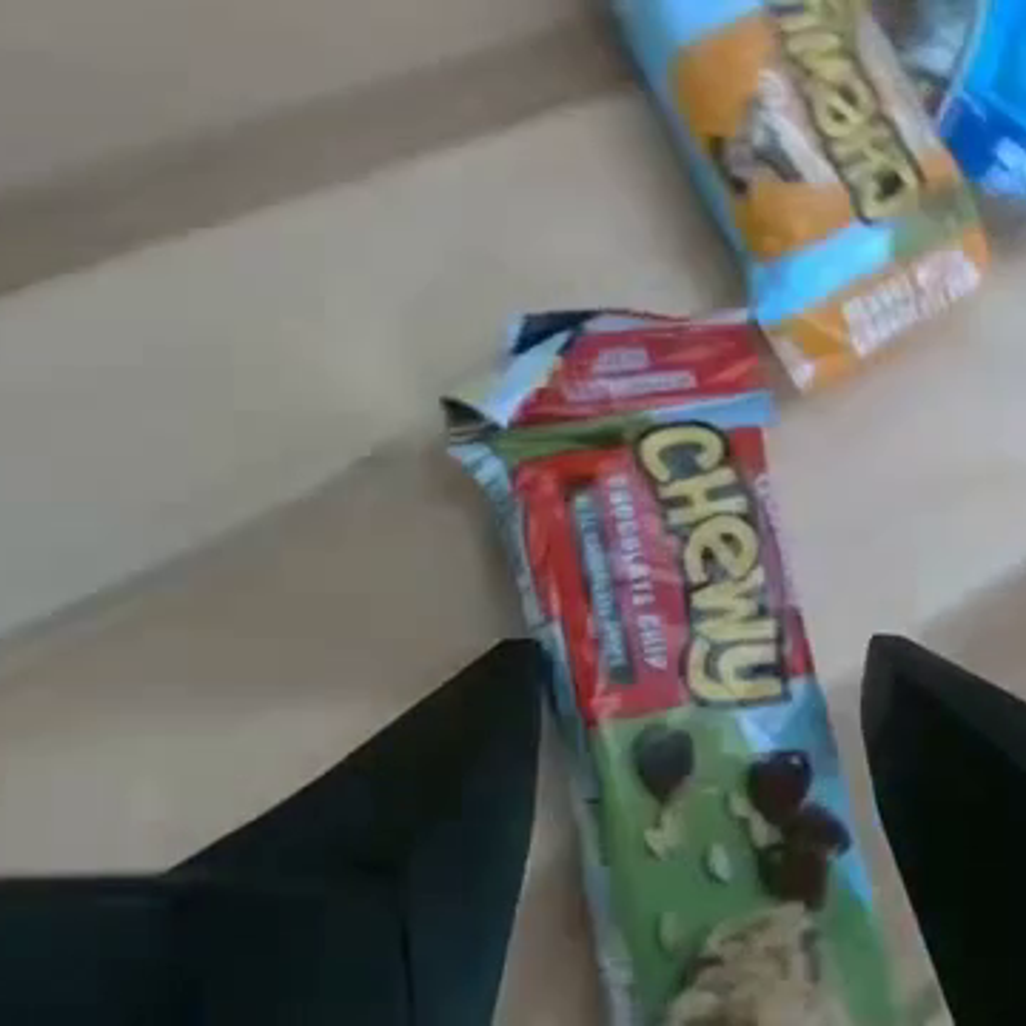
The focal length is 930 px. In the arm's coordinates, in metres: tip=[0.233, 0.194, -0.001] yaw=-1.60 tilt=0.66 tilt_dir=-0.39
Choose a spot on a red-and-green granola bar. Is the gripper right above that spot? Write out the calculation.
Red-and-green granola bar: at (671, 685)
Spot straight below the gripper: (703, 673)
Gap right in the picture ≈ -0.006 m
Gap up in the picture ≈ -0.002 m
Picture right, in the arm's axes = (cos(yaw), sin(yaw)) = (cos(-1.60), sin(-1.60)) = (-0.029, -1.000)
Picture up, in the arm's axes = (-sin(yaw), cos(yaw)) = (1.000, -0.029)
Move = gap right × picture right + gap up × picture up = -0.006 × (-0.029, -1.000) + (-0.002) × (1.000, -0.029) = (-0.002, 0.006) m
New position = tip + move = (0.233, 0.194) + (-0.002, 0.006) = (0.231, 0.200) m
Distance to move = √((-0.002)² + 0.006²) = 0.006 m
Lined up (within 0.02 m)? 0.006 < 0.02, so yes
